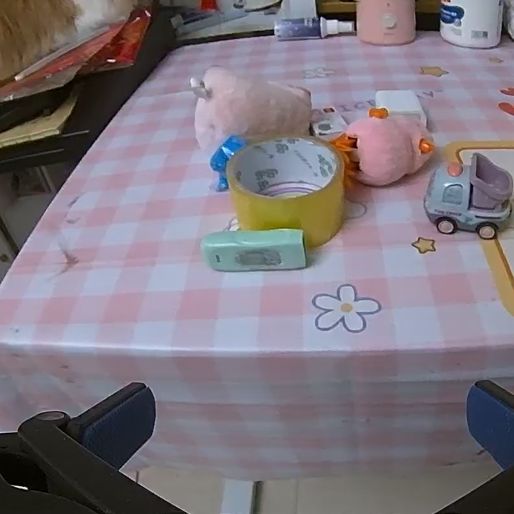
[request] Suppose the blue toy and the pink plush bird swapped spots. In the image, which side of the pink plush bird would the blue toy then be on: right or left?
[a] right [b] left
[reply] a
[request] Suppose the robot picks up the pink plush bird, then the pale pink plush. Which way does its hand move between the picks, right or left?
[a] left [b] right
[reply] a
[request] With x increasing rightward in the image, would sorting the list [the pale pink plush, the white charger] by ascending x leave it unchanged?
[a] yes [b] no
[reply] a
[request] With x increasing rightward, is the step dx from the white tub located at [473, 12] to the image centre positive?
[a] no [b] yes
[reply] a
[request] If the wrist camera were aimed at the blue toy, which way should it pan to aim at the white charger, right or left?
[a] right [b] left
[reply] a
